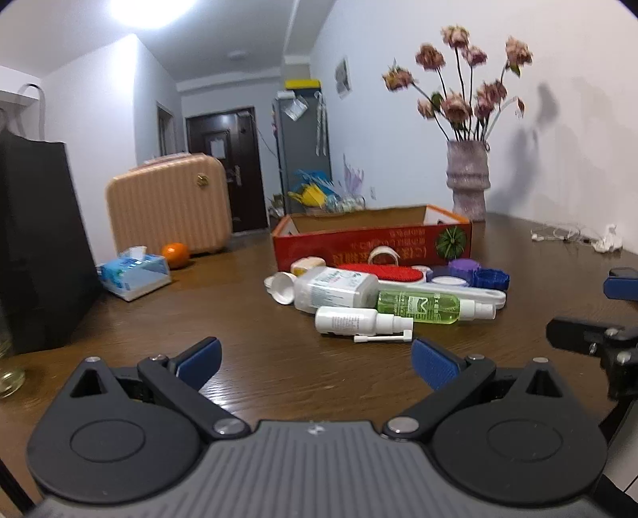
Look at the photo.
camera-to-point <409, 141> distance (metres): 1.43
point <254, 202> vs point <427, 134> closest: point <427, 134>
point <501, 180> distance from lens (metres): 0.84
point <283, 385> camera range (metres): 0.23
